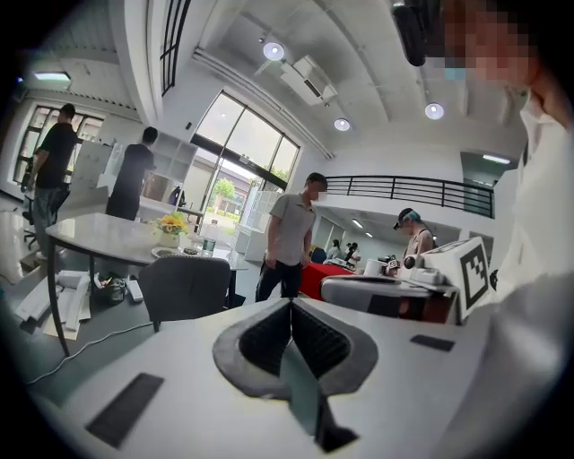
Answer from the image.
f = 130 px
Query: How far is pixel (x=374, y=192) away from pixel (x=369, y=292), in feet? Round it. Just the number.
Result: 16
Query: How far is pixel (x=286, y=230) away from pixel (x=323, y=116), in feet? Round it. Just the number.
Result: 18
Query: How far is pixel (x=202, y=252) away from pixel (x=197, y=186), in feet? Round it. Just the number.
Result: 12
